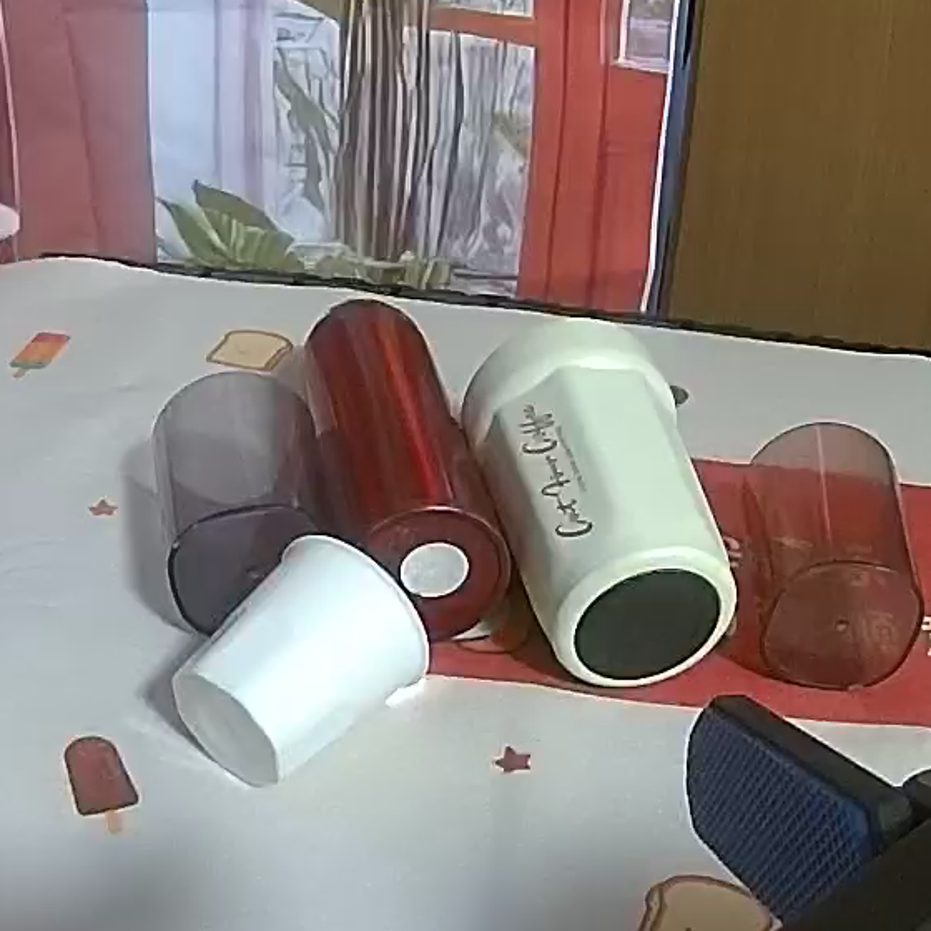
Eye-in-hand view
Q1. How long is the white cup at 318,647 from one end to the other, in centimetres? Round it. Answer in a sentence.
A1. The true length of the white cup at 318,647, not its pixel size, is 8 cm.

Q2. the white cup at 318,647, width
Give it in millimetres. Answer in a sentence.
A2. The estimated width of the white cup at 318,647 is 54 mm.

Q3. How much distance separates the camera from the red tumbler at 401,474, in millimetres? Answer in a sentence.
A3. From where the picture was taken, the red tumbler at 401,474 is about 475 mm away.

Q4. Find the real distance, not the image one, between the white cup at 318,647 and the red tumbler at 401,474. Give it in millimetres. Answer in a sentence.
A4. As the crow flies, the white cup at 318,647 to the red tumbler at 401,474 is 102 mm.

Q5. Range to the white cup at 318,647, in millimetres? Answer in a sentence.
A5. The white cup at 318,647 sits 394 mm from the camera.

